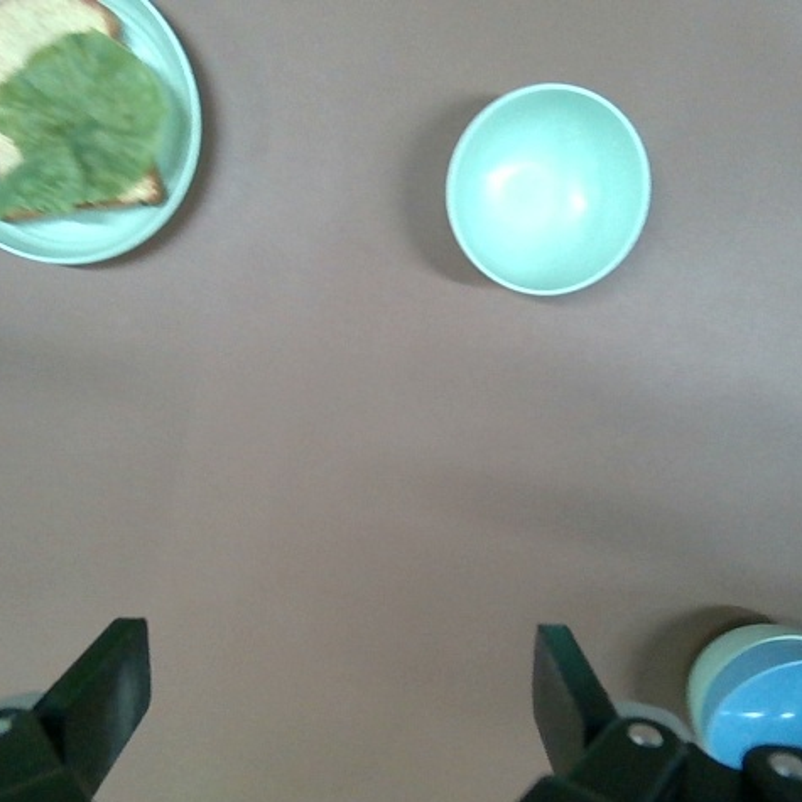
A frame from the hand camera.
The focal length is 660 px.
<question>How far above or below the gripper's pointing line does the mint-green bowl located at x=549, y=181 sit in the in-hand camera?</question>
<answer>It's 8.0 inches up.</answer>
<question>In the left-right direction, how far is the mint-green bowl located at x=549, y=181 from the fingers?</question>
<answer>Around 5.1 inches to the right.</answer>
<question>Say the depth of the mint-green bowl located at x=549, y=181.</question>
<answer>The camera is 18.7 inches from the mint-green bowl located at x=549, y=181.</answer>
